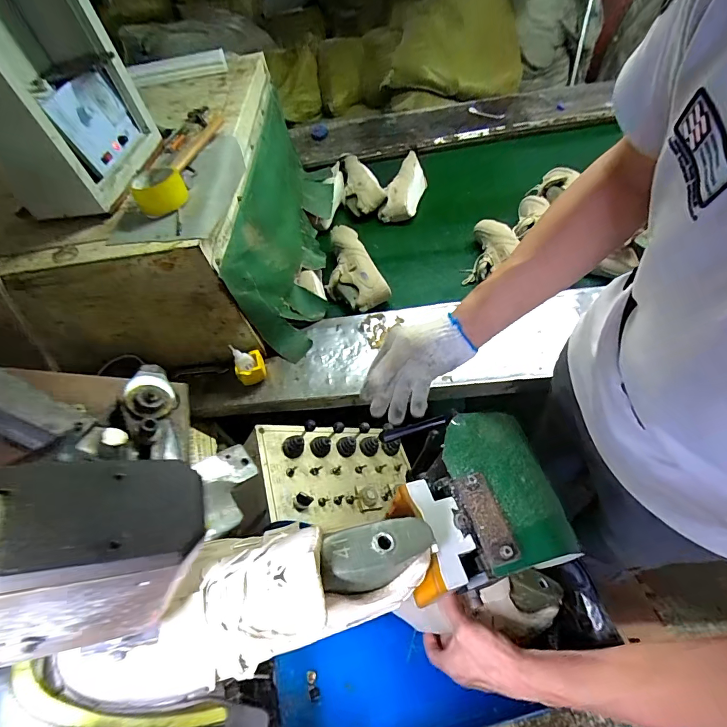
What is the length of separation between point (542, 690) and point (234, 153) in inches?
42.90

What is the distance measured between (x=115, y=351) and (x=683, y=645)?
3.436 feet

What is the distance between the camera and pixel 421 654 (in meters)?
0.563

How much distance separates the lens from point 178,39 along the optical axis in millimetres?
1786

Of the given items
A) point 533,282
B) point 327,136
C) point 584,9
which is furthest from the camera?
point 584,9

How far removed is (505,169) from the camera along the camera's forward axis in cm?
132.7

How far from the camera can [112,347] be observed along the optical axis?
0.891 m

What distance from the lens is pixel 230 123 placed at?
93.6cm

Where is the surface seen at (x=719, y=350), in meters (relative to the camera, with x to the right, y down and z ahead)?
(0.226, -0.008, 0.255)

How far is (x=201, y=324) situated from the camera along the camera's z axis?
86.8 centimetres

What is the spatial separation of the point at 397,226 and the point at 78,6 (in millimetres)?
837

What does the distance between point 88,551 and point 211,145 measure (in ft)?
3.108

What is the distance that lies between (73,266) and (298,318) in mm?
457

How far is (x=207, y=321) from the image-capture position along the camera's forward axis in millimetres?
859

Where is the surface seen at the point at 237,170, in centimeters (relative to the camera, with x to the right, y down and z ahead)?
(-29.6, -45.2, 94.0)

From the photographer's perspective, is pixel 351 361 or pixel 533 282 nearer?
pixel 533 282

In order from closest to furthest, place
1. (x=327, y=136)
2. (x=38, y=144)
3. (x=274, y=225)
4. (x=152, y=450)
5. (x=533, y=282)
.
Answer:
(x=152, y=450) < (x=533, y=282) < (x=38, y=144) < (x=274, y=225) < (x=327, y=136)

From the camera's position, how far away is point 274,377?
0.936 metres

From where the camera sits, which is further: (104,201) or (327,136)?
(327,136)

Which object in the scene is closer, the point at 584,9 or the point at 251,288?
the point at 251,288

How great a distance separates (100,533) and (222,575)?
0.203 metres

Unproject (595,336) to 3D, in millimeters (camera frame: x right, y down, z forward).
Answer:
(308, -36, 533)

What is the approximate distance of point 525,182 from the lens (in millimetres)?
1318
